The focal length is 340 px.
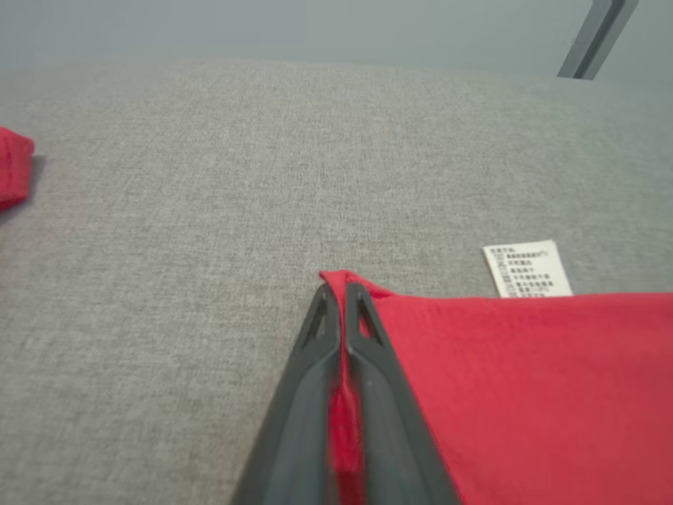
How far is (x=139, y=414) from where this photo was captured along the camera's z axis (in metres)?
0.091

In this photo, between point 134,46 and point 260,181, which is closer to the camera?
point 260,181

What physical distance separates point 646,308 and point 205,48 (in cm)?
57.6

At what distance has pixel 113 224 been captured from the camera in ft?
0.441

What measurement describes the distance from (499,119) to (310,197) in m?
0.126

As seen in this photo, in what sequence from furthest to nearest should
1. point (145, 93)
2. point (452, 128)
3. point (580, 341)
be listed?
point (145, 93), point (452, 128), point (580, 341)

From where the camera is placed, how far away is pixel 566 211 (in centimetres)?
14.2

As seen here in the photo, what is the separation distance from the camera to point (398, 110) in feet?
0.650

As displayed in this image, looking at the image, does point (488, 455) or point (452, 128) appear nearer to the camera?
point (488, 455)

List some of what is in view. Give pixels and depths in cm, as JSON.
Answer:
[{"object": "white care label", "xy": [526, 270], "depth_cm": 12.2}]

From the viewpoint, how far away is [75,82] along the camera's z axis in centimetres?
21.9

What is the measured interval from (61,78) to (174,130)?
115mm

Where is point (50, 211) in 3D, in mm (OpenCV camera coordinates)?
(-114, -16, 139)

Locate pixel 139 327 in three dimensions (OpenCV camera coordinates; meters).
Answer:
(-0.061, 0.023, 0.106)

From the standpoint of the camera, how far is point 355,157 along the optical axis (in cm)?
16.3

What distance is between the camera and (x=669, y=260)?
126 mm

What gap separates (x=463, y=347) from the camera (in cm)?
10.2

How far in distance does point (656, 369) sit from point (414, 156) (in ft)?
0.402
